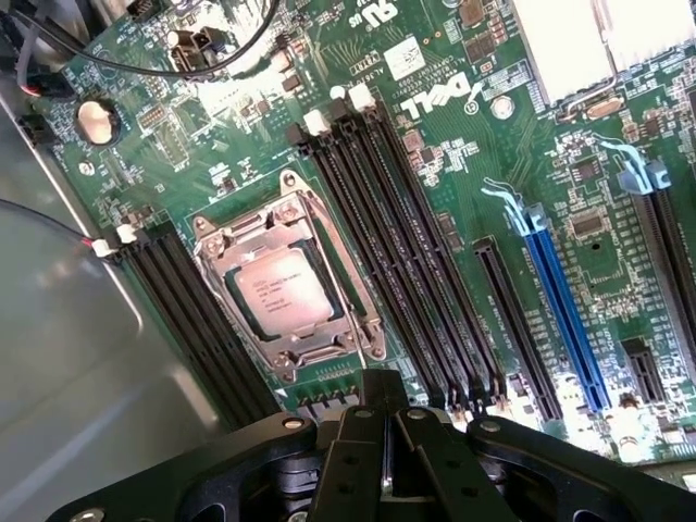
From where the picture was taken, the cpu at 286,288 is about 8.3 inches away.
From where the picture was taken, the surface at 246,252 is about 8.3 inches away.
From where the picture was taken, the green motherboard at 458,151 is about 6.8 inches away.
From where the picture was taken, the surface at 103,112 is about 8.1 inches away.
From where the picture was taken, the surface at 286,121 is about 7.4 inches away.
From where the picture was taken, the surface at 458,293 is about 7.5 inches away.
